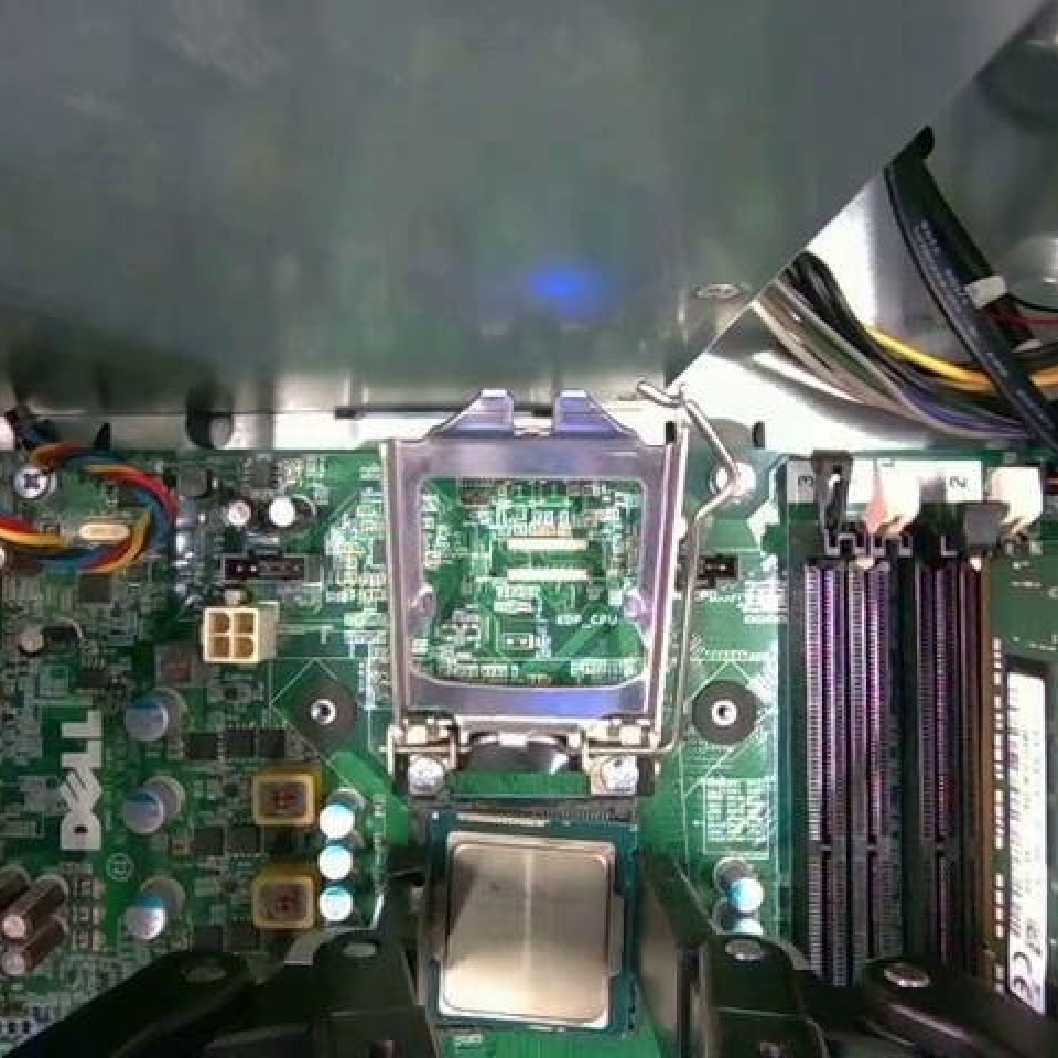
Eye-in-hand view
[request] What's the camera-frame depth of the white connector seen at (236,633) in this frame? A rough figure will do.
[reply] Depth: 153 millimetres.
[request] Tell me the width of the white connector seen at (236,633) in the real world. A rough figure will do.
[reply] Best guess: 13 millimetres.
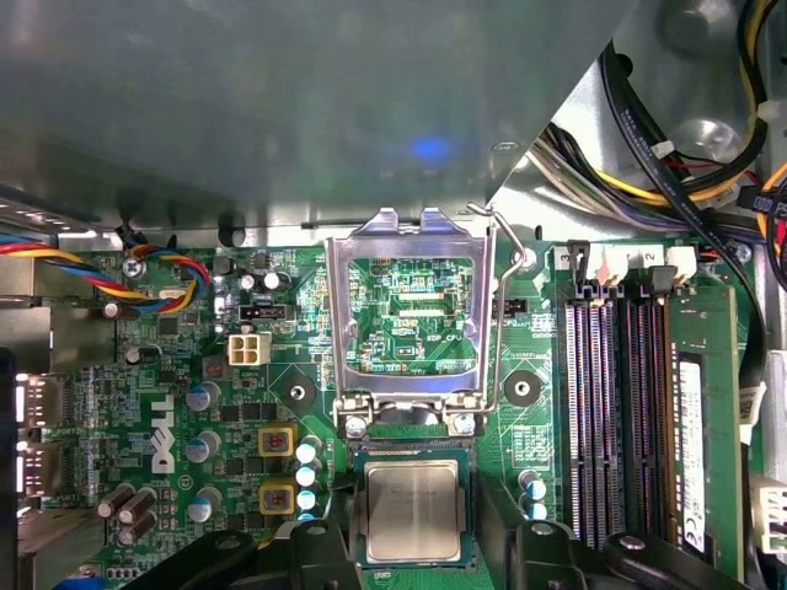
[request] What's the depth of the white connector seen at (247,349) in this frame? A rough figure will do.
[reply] Depth: 152 millimetres.
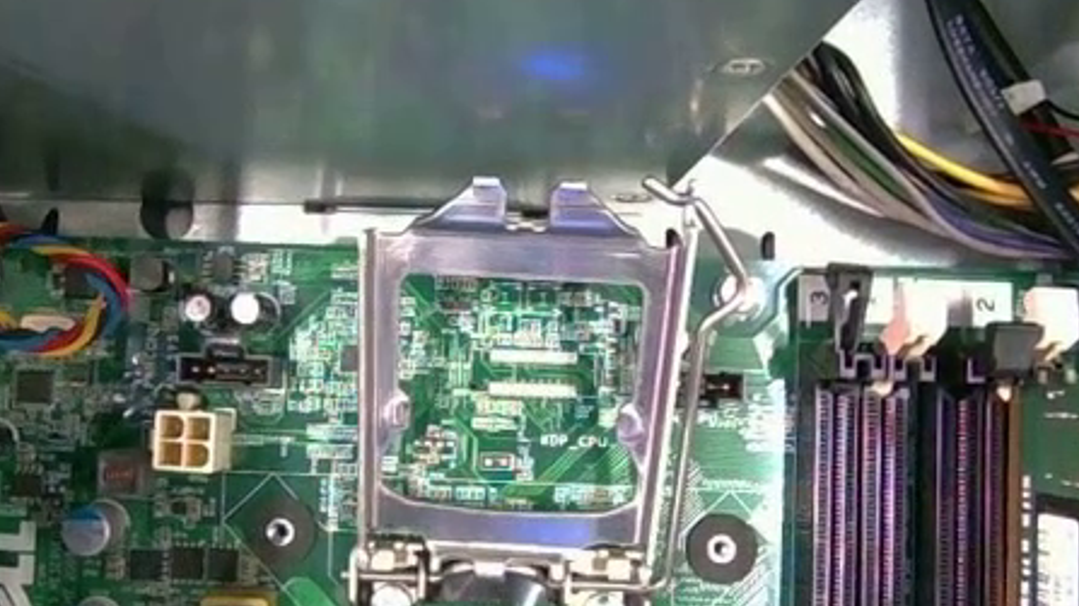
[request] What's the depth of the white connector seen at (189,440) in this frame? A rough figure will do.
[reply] Depth: 153 millimetres.
